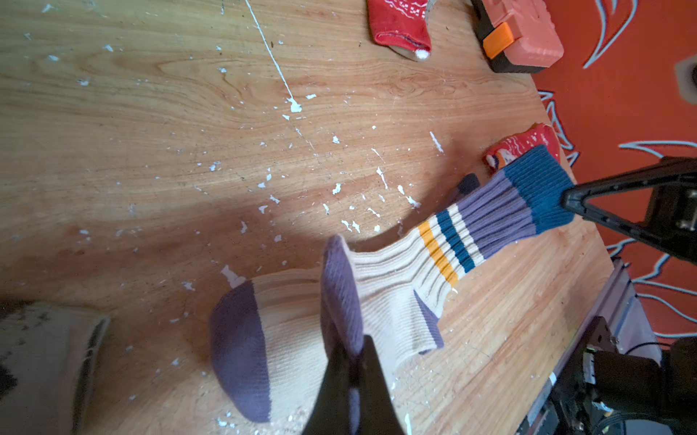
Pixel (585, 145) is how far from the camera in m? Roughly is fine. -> 0.50
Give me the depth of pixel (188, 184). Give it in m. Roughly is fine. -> 0.15
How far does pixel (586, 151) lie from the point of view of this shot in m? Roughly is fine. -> 0.50
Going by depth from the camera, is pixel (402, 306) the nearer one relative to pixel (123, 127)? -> no
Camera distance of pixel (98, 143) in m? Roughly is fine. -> 0.14
